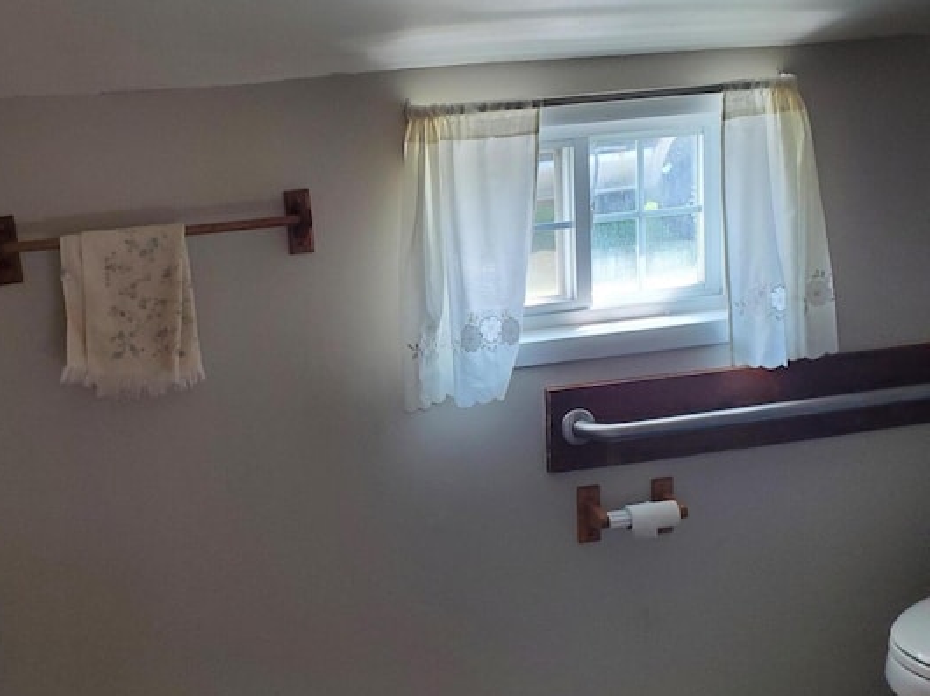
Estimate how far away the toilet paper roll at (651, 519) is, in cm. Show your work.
Edges: (627, 512), (683, 512)
Physical size ≈ 11.9 cm
Size in pixels = 683 - 627 = 56 px
Focal length ≈ 990 px
Depth = focal length · physical size / size in pixels = 990 · 11.9 / 56 = 210.4 cm
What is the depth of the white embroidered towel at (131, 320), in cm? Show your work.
Edges: (134, 226), (134, 395)
Physical size ≈ 31.0 cm
Size in pixels = 395 - 226 = 169 px
Depth = focal length · physical size / size in pixels = 990 · 31.0 / 169 = 181.6 cm
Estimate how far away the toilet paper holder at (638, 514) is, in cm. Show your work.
Edges: (576, 519), (687, 508)
Physical size ≈ 24.3 cm
Size in pixels = √((687 - 576)² + (519 - 508)²) = 112 px
Depth = focal length · physical size / size in pixels = 990 · 24.3 / 112 = 214.8 cm
